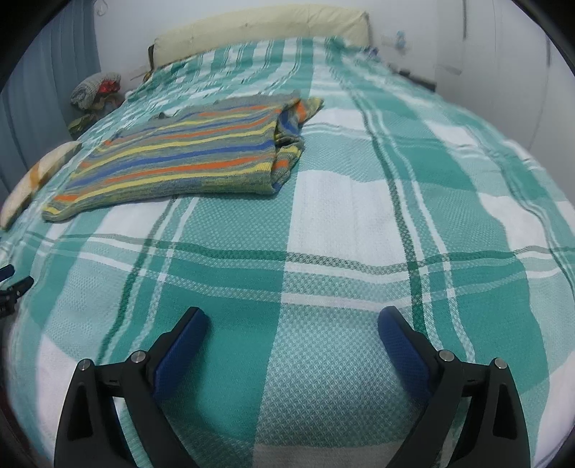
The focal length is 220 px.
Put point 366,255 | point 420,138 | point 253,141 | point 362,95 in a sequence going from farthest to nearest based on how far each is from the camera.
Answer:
point 362,95
point 420,138
point 253,141
point 366,255

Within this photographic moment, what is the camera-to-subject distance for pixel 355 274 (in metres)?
0.105

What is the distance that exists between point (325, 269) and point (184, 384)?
0.283 feet

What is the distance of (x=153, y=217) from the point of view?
0.453ft

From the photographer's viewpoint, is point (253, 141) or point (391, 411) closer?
point (391, 411)

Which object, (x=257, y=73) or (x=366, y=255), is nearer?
(x=366, y=255)

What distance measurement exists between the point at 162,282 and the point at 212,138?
175 millimetres

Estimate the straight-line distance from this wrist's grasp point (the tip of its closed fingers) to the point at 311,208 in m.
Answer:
0.062

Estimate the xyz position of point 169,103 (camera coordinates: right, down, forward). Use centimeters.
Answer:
(-37.8, -44.6, 50.3)

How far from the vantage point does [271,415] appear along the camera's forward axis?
66 millimetres

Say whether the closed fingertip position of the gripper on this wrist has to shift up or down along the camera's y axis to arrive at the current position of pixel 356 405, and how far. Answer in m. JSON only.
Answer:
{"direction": "down", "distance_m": 0.024}

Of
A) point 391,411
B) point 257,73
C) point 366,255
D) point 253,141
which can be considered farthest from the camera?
point 257,73

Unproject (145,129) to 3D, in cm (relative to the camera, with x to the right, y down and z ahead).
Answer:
(-27.2, -21.9, 30.6)

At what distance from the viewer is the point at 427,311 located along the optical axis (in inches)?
3.48

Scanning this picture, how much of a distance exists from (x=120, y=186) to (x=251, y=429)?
8.95 inches

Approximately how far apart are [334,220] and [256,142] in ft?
0.354

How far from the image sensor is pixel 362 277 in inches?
4.11

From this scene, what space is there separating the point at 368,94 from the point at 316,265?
408mm

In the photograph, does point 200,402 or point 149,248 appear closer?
point 200,402

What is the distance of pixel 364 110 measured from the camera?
264 millimetres

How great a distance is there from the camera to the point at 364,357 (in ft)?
0.260

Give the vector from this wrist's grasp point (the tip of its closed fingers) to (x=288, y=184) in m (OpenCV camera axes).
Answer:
(-0.003, -0.081, 0.024)

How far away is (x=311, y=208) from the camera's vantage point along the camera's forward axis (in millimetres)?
136

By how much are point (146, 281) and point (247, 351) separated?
0.072 metres

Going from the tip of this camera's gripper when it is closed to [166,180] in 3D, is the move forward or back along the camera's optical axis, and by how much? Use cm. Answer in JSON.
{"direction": "forward", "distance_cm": 2.8}

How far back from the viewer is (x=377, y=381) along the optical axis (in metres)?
0.072

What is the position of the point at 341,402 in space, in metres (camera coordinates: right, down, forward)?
(0.019, 0.060, 0.068)
